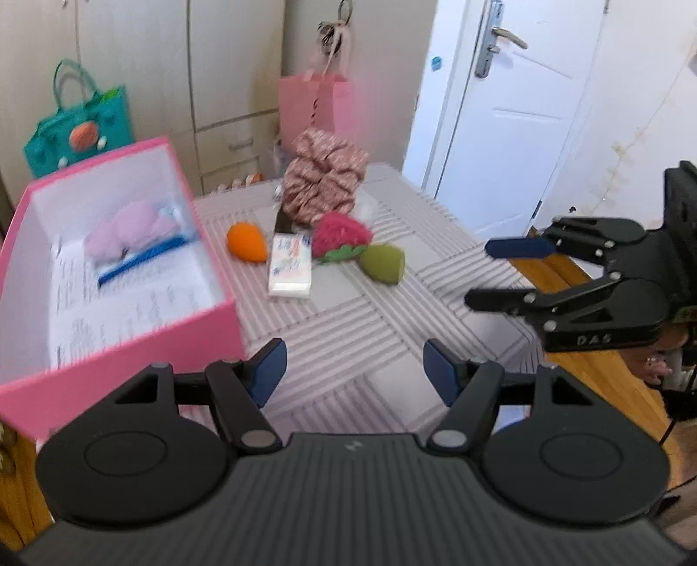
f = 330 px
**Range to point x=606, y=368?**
Roughly 1.019 meters.

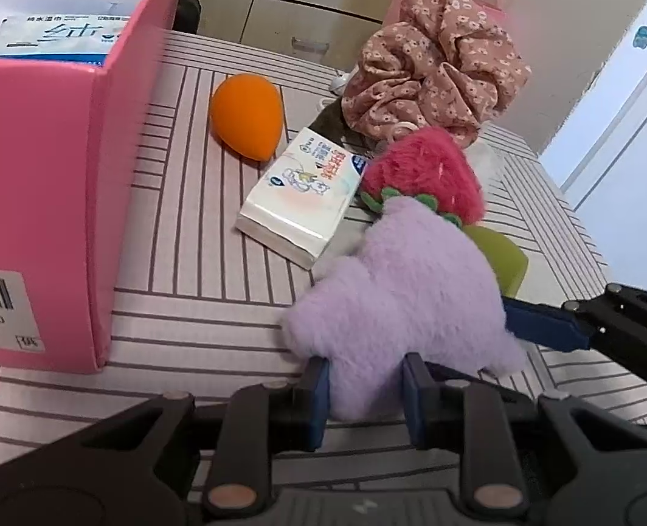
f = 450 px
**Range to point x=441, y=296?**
Roughly 0.168 meters.

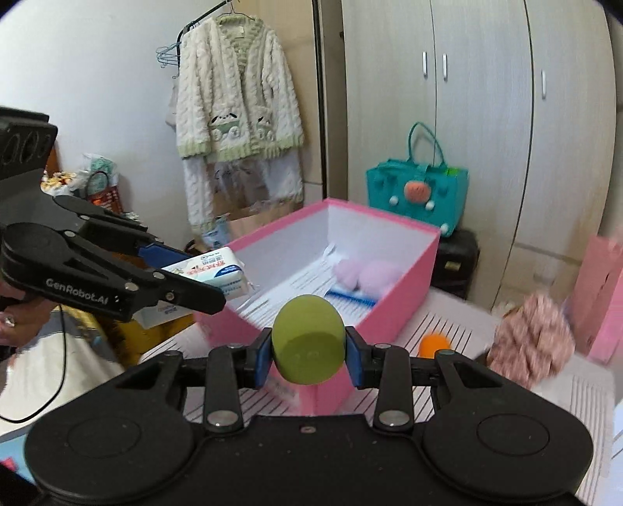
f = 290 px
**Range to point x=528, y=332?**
Roughly 0.235 meters.

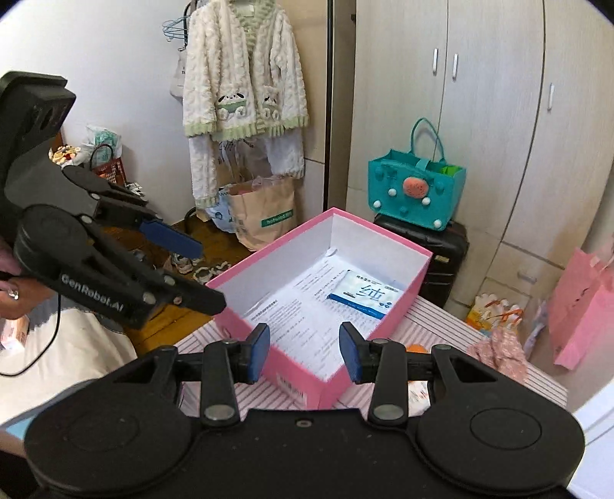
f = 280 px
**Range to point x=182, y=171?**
Roughly 1.592 meters.

